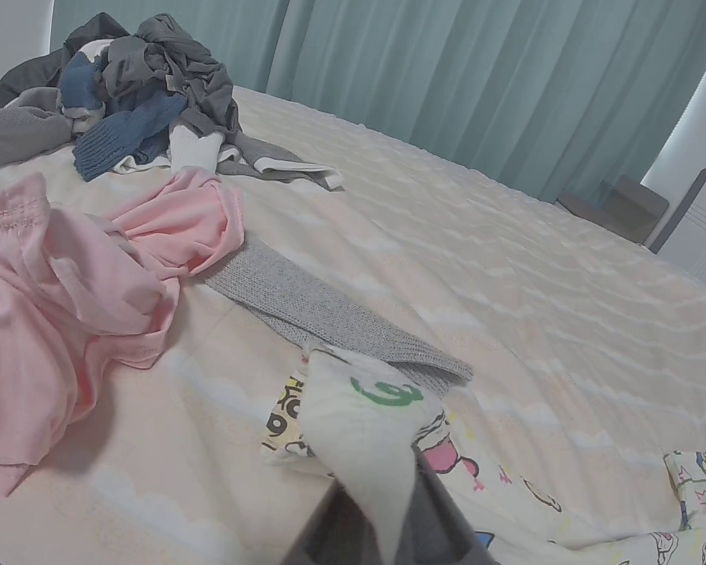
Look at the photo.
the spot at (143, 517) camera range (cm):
11.0
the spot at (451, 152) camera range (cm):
120.3
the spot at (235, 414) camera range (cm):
16.4
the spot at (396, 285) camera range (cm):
30.4
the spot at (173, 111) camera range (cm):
35.0
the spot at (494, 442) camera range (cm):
18.9
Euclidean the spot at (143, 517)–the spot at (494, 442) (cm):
21.0
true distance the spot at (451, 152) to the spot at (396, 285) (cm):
111.3
